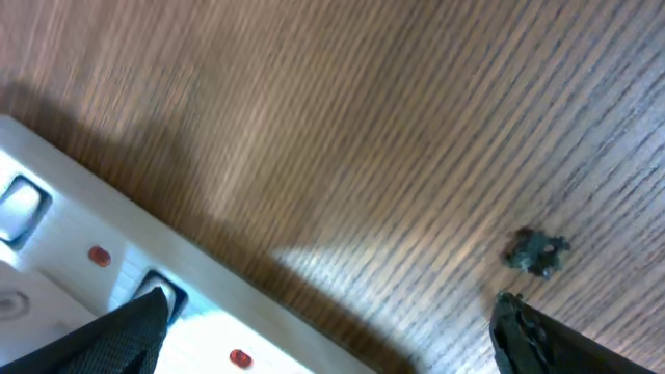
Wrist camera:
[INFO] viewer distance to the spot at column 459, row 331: 10.3 centimeters
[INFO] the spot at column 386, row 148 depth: 9.8 centimeters
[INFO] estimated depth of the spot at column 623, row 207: 8.7 centimeters
